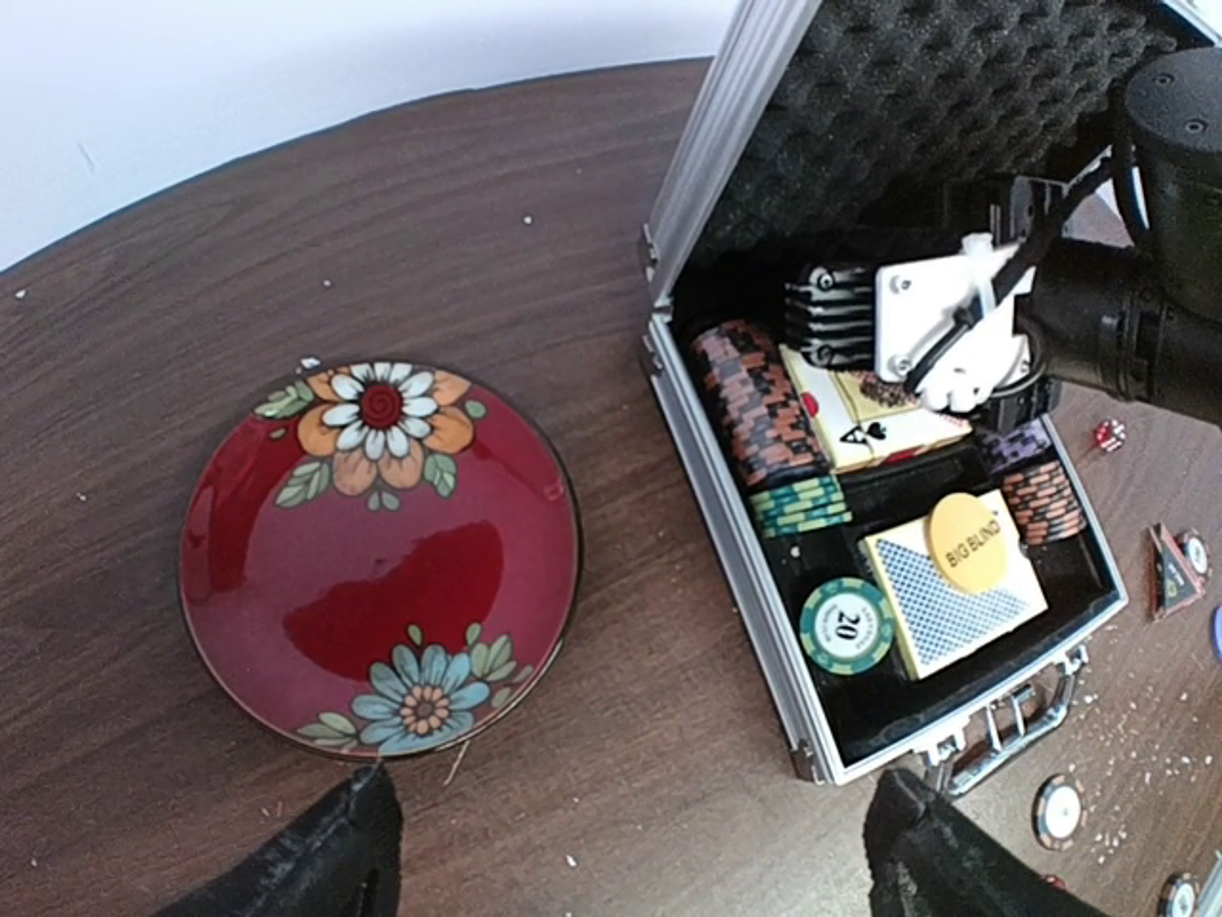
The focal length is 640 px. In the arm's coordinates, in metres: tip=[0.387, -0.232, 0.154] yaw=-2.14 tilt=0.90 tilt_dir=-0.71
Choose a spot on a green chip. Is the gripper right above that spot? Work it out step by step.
Green chip: pixel (848, 627)
Going straight down, the gripper lands at: (563, 792)
Offset right in the image ≈ 0.111 m
Offset up in the image ≈ 0.064 m
Image right, in the arm's axes = (cos(yaw), sin(yaw)) = (cos(-2.14), sin(-2.14)) = (-0.539, -0.842)
Image up, in the arm's axes = (-sin(yaw), cos(yaw)) = (0.842, -0.539)
Move = offset right × image right + offset up × image up = 0.111 × (-0.539, -0.842) + 0.064 × (0.842, -0.539) = (-0.006, -0.128) m
New position = tip + move = (0.387, -0.232) + (-0.006, -0.128) = (0.381, -0.360) m
Length of the move = √((-0.006)² + (-0.128)²) = 0.128 m
Lined up (within 0.02 m)? 0.128 ≥ 0.02, so no
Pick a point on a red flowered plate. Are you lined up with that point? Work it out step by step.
Red flowered plate: pixel (377, 558)
Going straight down, the gripper lands at: (563, 792)
Offset right in the image ≈ -0.077 m
Offset up in the image ≈ 0.081 m
Image right, in the arm's axes = (cos(yaw), sin(yaw)) = (cos(-2.14), sin(-2.14)) = (-0.539, -0.842)
Image up, in the arm's axes = (-sin(yaw), cos(yaw)) = (0.842, -0.539)
Move = offset right × image right + offset up × image up = -0.077 × (-0.539, -0.842) + 0.081 × (0.842, -0.539) = (0.110, 0.021) m
New position = tip + move = (0.387, -0.232) + (0.110, 0.021) = (0.497, -0.211) m
Length of the move = √(0.110² + 0.021²) = 0.112 m
Lined up (within 0.02 m)? 0.112 ≥ 0.02, so no
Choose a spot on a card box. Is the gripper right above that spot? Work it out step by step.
Card box: pixel (869, 413)
Going straight down, the gripper lands at: (563, 792)
Offset right in the image ≈ 0.130 m
Offset up in the image ≈ 0.160 m
Image right, in the arm's axes = (cos(yaw), sin(yaw)) = (cos(-2.14), sin(-2.14)) = (-0.539, -0.842)
Image up, in the arm's axes = (-sin(yaw), cos(yaw)) = (0.842, -0.539)
Move = offset right × image right + offset up × image up = 0.130 × (-0.539, -0.842) + 0.160 × (0.842, -0.539) = (0.065, -0.196) m
New position = tip + move = (0.387, -0.232) + (0.065, -0.196) = (0.452, -0.428) m
Length of the move = √(0.065² + (-0.196)²) = 0.206 m
Lined up (within 0.02 m)? 0.206 ≥ 0.02, so no
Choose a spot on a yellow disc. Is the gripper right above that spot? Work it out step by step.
Yellow disc: pixel (967, 543)
Going straight down, the gripper lands at: (563, 792)
Offset right in the image ≈ 0.172 m
Offset up in the image ≈ 0.099 m
Image right, in the arm's axes = (cos(yaw), sin(yaw)) = (cos(-2.14), sin(-2.14)) = (-0.539, -0.842)
Image up, in the arm's axes = (-sin(yaw), cos(yaw)) = (0.842, -0.539)
Move = offset right × image right + offset up × image up = 0.172 × (-0.539, -0.842) + 0.099 × (0.842, -0.539) = (-0.009, -0.198) m
New position = tip + move = (0.387, -0.232) + (-0.009, -0.198) = (0.378, -0.430) m
Length of the move = √((-0.009)² + (-0.198)²) = 0.198 m
Lined up (within 0.02 m)? 0.198 ≥ 0.02, so no
